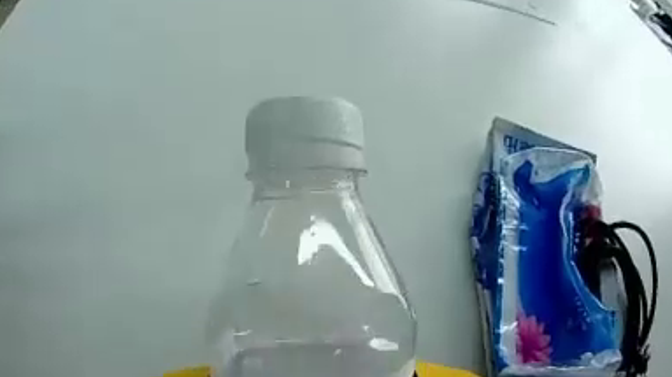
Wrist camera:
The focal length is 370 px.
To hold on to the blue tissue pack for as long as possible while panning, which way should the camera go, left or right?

Right

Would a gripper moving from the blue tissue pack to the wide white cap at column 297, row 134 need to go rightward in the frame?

No

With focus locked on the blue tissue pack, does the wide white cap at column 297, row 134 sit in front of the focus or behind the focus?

In front of the focus

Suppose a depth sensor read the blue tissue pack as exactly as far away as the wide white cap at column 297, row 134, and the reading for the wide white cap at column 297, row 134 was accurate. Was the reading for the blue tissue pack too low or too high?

Too low

